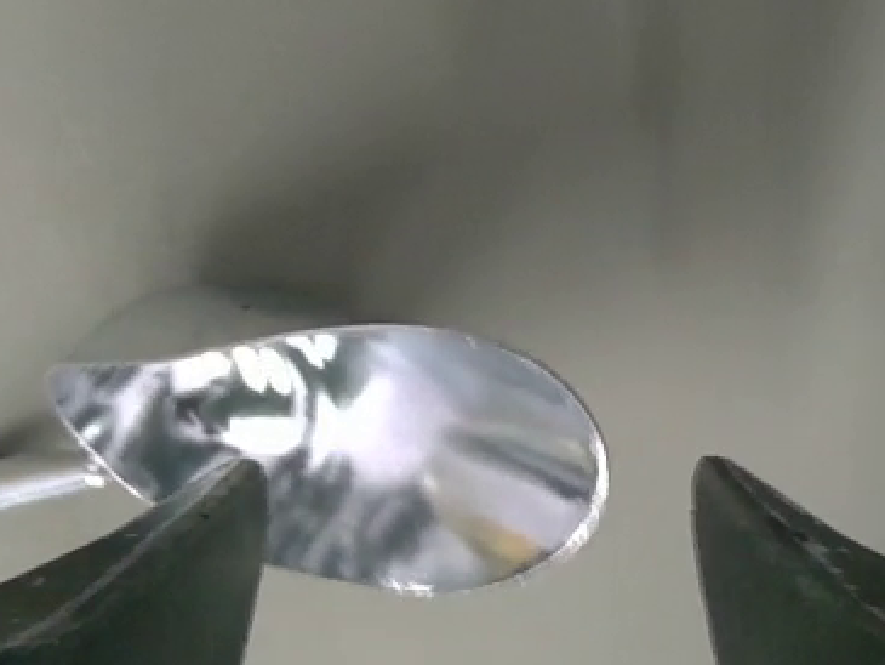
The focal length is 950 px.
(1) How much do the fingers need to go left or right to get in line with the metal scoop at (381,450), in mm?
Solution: 19 millimeters to the left
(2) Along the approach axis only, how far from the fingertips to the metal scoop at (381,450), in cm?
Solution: 2.2 centimeters
